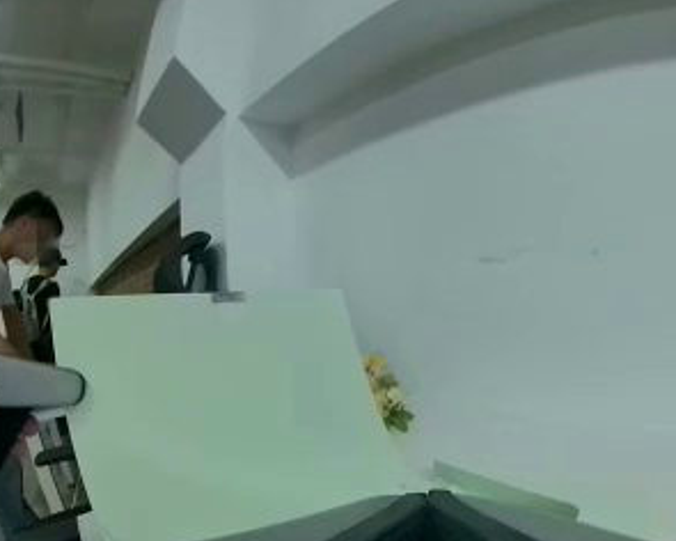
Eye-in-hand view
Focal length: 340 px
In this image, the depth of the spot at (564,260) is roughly 0.45 metres.
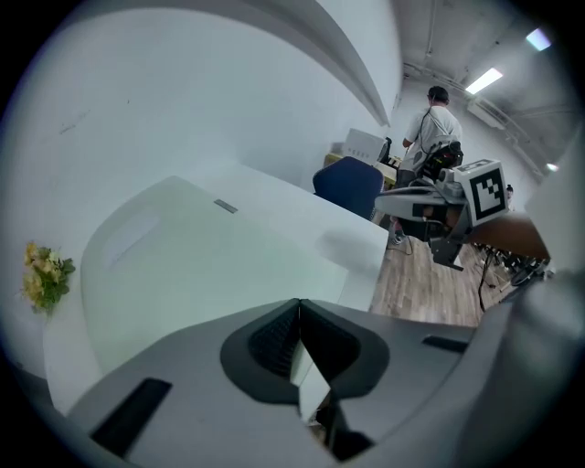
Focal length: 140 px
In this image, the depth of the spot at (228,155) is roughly 0.47 metres.
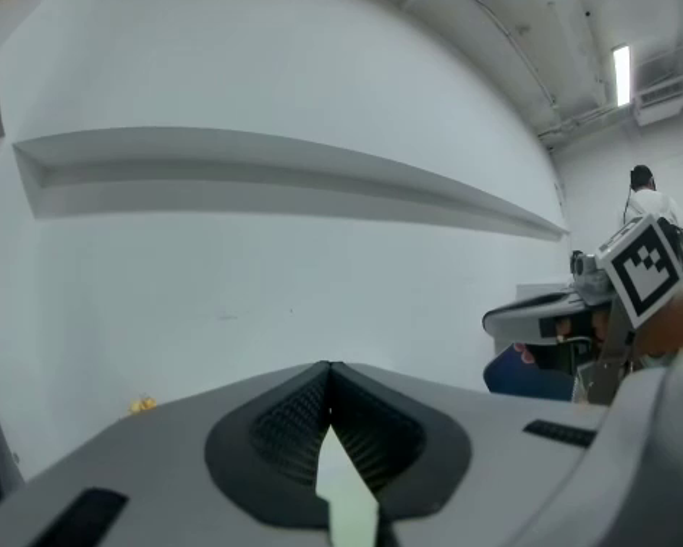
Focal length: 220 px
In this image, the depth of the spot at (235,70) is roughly 0.40 metres.
